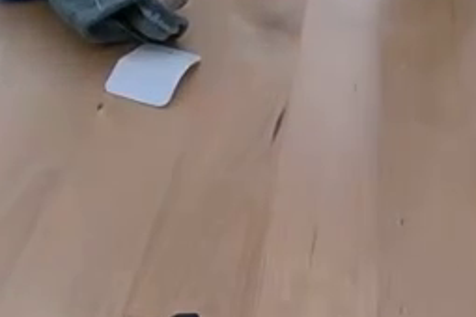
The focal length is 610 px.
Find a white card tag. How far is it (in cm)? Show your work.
Pixel: (148, 71)
Edge pixels: (116, 63), (179, 81)
Span in the image = √((179 - 116)² + (81 - 63)²) = 66 px
Real span ≈ 3.7 cm
Depth = focal length · real span / span in the image = 610 · 3.7 / 66 = 34.2 cm
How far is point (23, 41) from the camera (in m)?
0.336
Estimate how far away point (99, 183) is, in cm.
27.0
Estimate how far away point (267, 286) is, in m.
0.243
